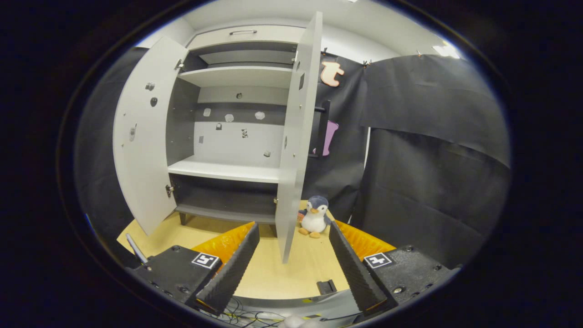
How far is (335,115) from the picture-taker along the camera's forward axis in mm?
941

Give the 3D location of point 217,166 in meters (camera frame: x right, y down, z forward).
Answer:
(-0.312, -0.004, 0.552)

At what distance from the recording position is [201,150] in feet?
2.105

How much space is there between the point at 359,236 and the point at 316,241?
618mm

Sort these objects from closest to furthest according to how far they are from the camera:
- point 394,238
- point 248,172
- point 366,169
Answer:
1. point 248,172
2. point 394,238
3. point 366,169

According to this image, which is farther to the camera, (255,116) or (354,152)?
(354,152)

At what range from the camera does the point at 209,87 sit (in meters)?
0.537

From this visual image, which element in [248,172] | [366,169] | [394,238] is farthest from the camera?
[366,169]

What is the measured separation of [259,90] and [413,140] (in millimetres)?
903

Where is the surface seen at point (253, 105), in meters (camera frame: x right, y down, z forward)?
(-0.182, -0.336, 0.618)

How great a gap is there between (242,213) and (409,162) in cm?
96.5

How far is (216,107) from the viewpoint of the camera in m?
0.587

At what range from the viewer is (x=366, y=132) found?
0.996 meters

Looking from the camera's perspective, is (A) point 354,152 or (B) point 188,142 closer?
(B) point 188,142

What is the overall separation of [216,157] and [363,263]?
2.457 feet

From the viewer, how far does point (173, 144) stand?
0.443 metres

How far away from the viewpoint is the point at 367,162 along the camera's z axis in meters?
0.983

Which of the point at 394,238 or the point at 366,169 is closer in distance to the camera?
the point at 394,238

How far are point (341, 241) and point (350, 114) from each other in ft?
3.483

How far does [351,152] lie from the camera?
3.400 feet

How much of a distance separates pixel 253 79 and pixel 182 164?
50.5 cm

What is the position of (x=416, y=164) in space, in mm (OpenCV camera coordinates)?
(725, -17, 615)

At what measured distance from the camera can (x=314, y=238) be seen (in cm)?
63.3
